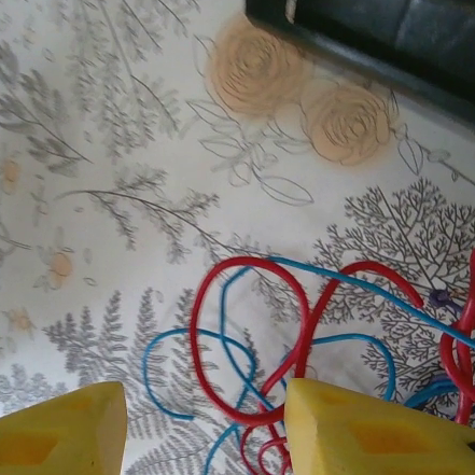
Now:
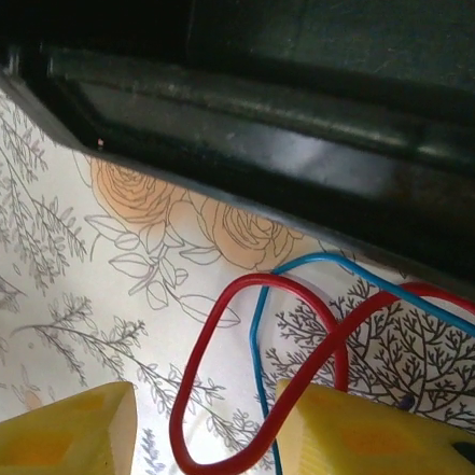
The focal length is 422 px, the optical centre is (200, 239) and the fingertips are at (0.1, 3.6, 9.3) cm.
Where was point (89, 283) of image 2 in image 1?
[171, 158]
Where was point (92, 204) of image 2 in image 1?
[199, 90]
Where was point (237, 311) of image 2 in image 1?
[312, 193]
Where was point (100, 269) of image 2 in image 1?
[188, 147]
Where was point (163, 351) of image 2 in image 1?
[229, 222]
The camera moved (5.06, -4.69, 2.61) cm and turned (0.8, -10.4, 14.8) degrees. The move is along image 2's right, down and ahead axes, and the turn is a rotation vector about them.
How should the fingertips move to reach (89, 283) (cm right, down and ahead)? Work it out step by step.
Match in image 1: (171, 158)
Lens distortion: small
With the camera's turn undone = (171, 158) rotated by (-0.8, 10.4, -14.8) degrees = (228, 164)
Disparity in x = 228 - 89 = 139 px
Pixels from centre = 228 - 200 = 28 px
Depth = (focal length · move right - pixels from centre · move ahead) / disparity = (422 · 5.06 - 28 · 2.61) / 139 = (2135.32 - 73.08) / 139 = 2062.24 / 139 = 14.8 cm
Right of the camera = (x - centre x) · depth / focal length = (89 - 200) · 14.8 / 422 = -3.9 cm
Down from the camera = (y - centre y) · depth / focal length = (283 - 239) · 14.8 / 422 = 1.5 cm
From the fingertips = (right, down, depth) - fingertips = (-3.9, 1.5, 14.8) - (0.1, 3.6, 9.3) = (-4.0, -2.1, 5.5) cm
Between the fingers? no
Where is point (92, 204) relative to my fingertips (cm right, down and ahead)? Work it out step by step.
Match in image 1: (199, 90)
Lens distortion: small
With the camera's turn undone = (199, 90) rotated by (-0.8, 10.4, -14.8) degrees = (238, 91)
Disparity in x = 238 - 92 = 146 px
Pixels from centre = 238 - 200 = 38 px
Depth = (focal length · move right - pixels from centre · move ahead) / disparity = (422 · 5.06 - 38 · 2.61) / 146 = (2135.32 - 99.18) / 146 = 2036.14 / 146 = 13.9 cm
Right of the camera = (x - centre x) · depth / focal length = (92 - 200) · 13.9 / 422 = -3.6 cm
Down from the camera = (y - centre y) · depth / focal length = (204 - 239) · 13.9 / 422 = -1.2 cm
From the fingertips = (right, down, depth) - fingertips = (-3.6, -1.2, 13.9) - (0.1, 3.6, 9.3) = (-3.7, -4.8, 4.6) cm
Between the fingers? no
